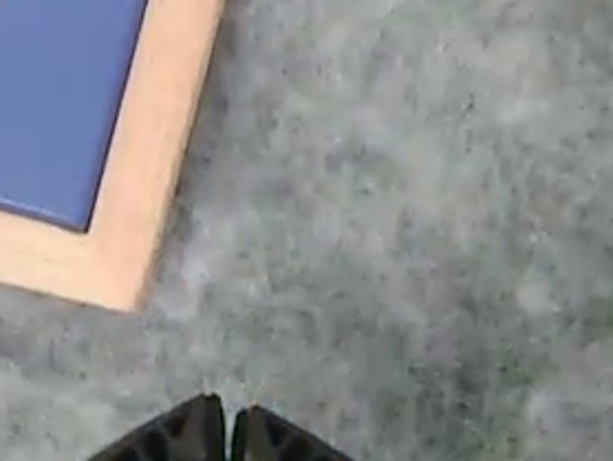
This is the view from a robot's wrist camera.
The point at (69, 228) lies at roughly 14.3 cm from the camera.
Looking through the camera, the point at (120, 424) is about 15.4 cm away.
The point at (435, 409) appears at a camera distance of 15.8 cm.
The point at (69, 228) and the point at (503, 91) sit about 7.0 cm from each other.
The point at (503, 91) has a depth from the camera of 15.8 cm.
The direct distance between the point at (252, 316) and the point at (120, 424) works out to 2.7 cm.
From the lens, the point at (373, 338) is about 15.7 cm away.
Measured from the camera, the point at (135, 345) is 15.4 cm away.
